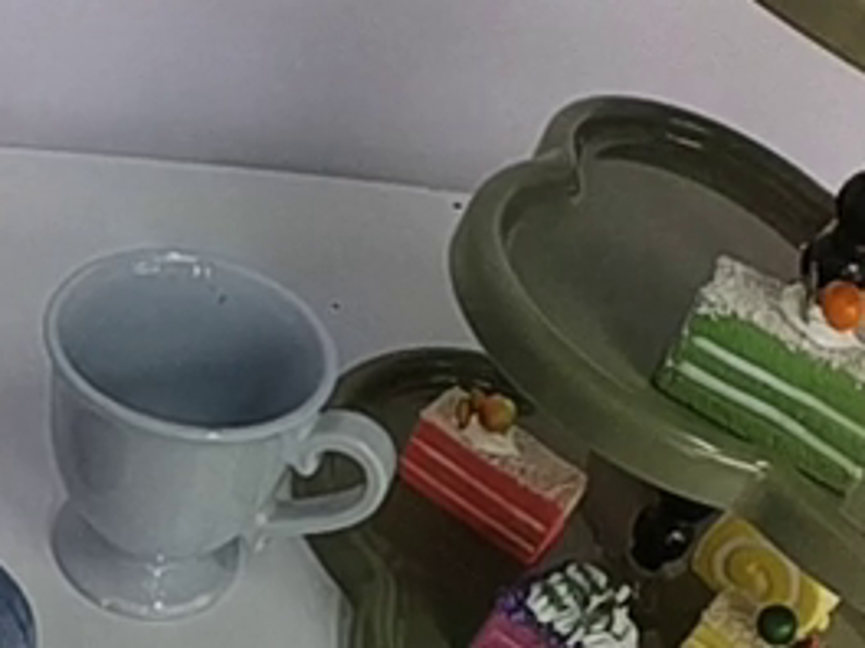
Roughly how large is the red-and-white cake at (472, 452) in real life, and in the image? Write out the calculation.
Real size ~ 6.6 cm
Endpoints: (420, 417), (570, 518)
Size in pixels = sqrt((570 - 420)**2 + (518 - 417)**2) = 181 px
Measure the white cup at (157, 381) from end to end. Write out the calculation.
Real size ~ 9.9 cm
Endpoints: (92, 263), (247, 543)
Size in pixels = sqrt((247 - 92)**2 + (543 - 263)**2) = 320 px
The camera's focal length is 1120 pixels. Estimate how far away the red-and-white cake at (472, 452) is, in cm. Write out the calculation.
Distance = focal length * real size / size in pixels = 1120 * 6.6 / 181 = 40.8 cm
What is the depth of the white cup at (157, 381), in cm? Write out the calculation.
Distance = focal length * real size / size in pixels = 1120 * 9.9 / 320 = 34.6 cm
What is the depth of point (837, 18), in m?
0.211
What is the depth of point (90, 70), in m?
0.561
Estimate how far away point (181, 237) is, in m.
0.534
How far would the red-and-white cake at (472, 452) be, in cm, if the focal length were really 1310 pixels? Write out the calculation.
Distance = focal length * real size / size in pixels = 1310 * 6.6 / 181 = 47.8 cm
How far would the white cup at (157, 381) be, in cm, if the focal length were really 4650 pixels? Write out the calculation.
Distance = focal length * real size / size in pixels = 4650 * 9.9 / 320 = 143.9 cm
